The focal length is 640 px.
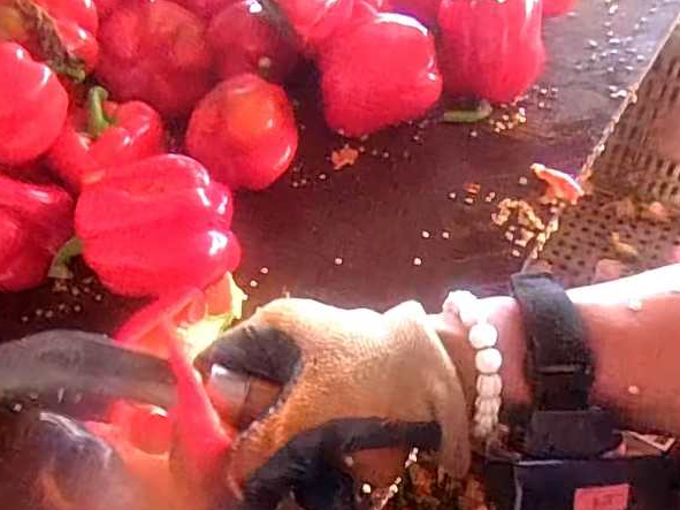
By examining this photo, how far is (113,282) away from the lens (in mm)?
438

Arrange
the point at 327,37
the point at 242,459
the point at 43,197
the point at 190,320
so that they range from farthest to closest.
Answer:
the point at 327,37 > the point at 43,197 > the point at 190,320 > the point at 242,459

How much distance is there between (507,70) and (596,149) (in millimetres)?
106

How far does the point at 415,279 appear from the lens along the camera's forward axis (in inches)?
18.52

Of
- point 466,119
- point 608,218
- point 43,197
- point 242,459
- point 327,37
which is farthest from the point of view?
point 608,218

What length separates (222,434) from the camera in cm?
25.7

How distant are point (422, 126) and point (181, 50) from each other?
0.223 m

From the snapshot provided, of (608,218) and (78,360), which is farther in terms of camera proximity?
(608,218)

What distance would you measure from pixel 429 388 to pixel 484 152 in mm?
316

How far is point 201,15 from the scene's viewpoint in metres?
0.585

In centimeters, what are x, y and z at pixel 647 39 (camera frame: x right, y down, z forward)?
(28.6, -20.0, 59.8)

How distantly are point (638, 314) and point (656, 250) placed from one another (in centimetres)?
70.4

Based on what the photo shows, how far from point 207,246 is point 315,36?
0.628 ft

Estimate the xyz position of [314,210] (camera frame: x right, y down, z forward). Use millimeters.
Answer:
(-20, -36, 521)

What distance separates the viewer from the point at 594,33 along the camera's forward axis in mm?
613

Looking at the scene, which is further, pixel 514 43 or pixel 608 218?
pixel 608 218

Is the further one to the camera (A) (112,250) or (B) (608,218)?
(B) (608,218)

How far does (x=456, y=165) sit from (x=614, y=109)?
0.497 ft

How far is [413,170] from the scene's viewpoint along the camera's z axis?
0.532 metres

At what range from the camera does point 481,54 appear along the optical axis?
0.557 m

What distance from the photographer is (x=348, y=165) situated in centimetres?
54.0

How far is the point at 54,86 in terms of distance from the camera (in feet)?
1.502

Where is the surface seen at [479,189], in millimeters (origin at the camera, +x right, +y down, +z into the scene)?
(110, -52, 506)
